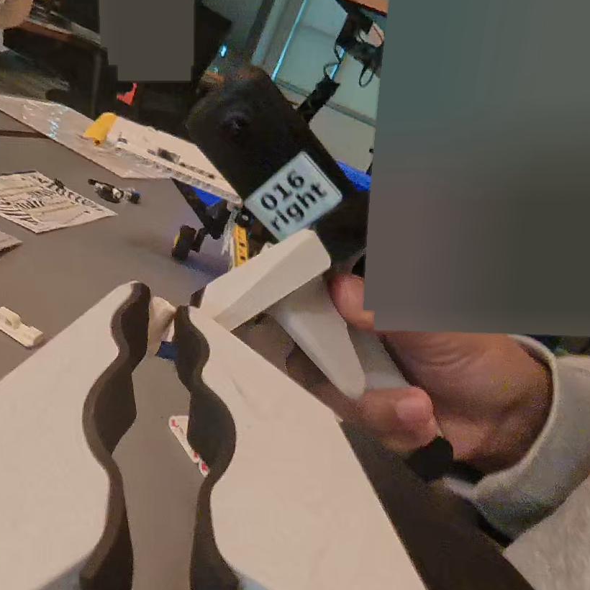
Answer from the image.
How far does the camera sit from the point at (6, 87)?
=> 4215 millimetres.
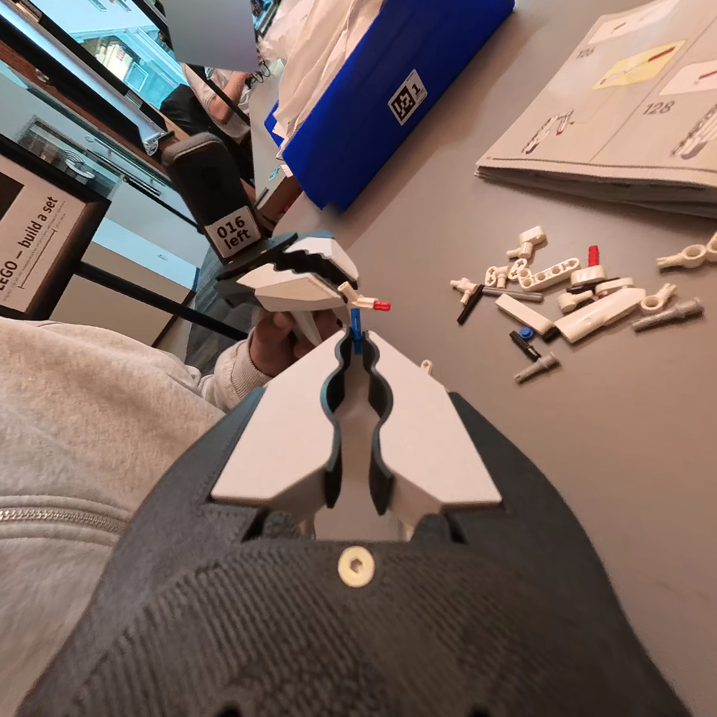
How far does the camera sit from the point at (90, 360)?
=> 267 millimetres.
